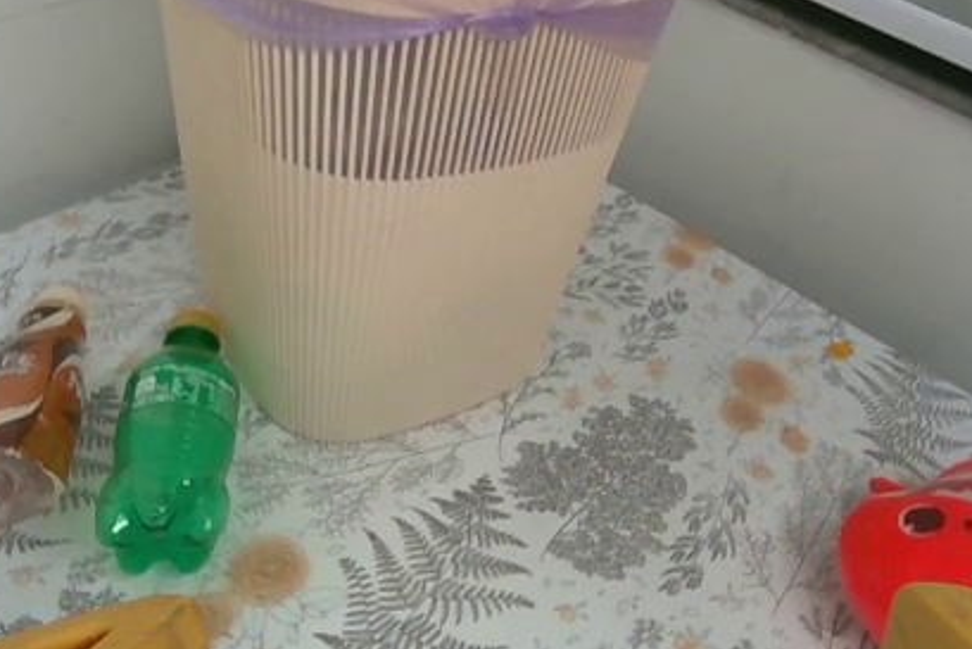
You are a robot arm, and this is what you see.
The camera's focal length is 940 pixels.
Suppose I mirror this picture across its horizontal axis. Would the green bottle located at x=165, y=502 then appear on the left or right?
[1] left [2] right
[1] left
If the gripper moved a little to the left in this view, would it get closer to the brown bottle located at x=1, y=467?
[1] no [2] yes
[2] yes
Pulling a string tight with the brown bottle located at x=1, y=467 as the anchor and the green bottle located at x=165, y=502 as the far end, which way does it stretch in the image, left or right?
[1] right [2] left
[1] right
